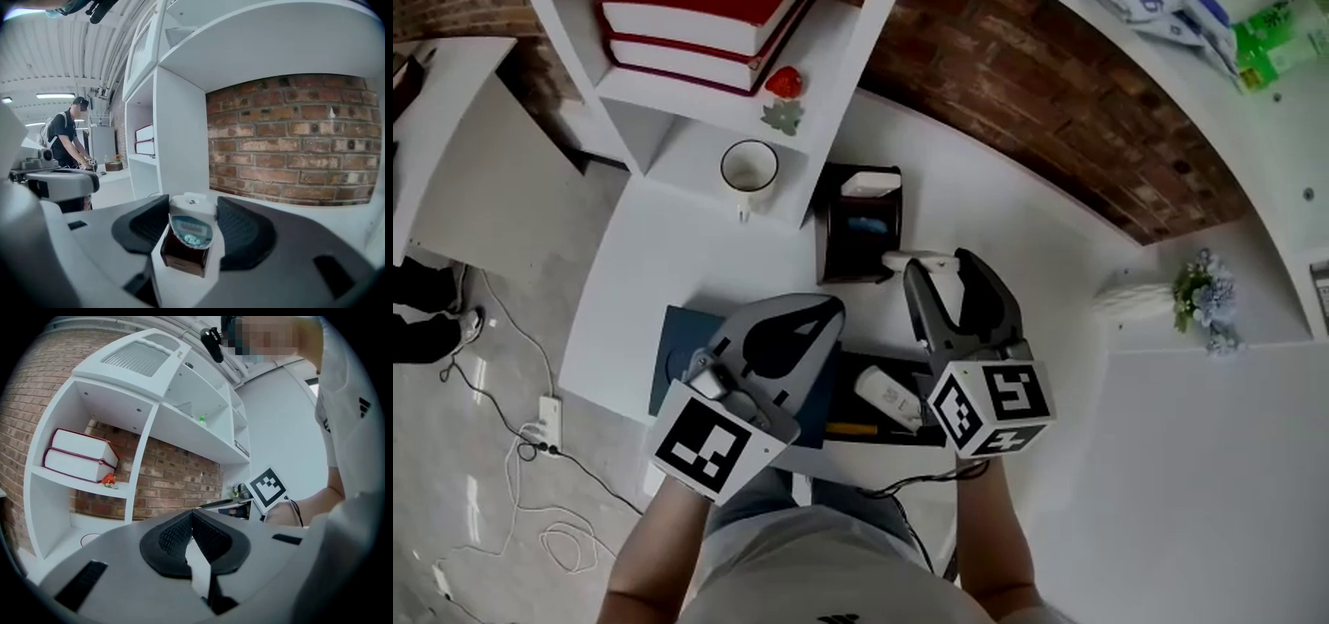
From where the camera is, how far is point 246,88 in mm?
331

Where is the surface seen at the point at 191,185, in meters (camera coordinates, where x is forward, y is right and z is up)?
(0.324, -0.004, -0.103)

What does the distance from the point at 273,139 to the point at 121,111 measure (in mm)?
2202

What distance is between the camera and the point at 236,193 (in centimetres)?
42.7

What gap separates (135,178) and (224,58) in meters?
0.554

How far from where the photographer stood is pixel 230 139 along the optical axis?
16.38 inches

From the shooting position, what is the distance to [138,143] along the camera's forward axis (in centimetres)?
39.7

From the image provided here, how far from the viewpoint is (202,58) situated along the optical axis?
0.186 meters

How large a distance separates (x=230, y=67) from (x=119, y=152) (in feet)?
7.812

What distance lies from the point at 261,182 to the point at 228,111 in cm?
33.1

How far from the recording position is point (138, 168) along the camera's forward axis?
1.432 ft

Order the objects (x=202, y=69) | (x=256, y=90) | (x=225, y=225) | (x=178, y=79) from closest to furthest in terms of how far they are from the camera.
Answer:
(x=225, y=225)
(x=202, y=69)
(x=178, y=79)
(x=256, y=90)

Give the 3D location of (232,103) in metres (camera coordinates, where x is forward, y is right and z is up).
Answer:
(0.382, 0.173, 0.219)

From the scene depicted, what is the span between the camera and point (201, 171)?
36.6 centimetres

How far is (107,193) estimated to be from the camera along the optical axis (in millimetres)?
792

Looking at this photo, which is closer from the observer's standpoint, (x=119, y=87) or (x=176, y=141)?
(x=176, y=141)

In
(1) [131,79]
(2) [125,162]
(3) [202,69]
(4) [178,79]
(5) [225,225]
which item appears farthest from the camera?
(2) [125,162]

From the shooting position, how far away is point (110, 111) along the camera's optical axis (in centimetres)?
246.7

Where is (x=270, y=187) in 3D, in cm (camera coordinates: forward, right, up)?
(33.1, 31.2, -13.6)

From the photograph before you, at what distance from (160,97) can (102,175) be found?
127.7 cm

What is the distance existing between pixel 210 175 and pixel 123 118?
1827mm

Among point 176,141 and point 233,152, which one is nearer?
point 176,141

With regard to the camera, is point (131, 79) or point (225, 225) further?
point (131, 79)
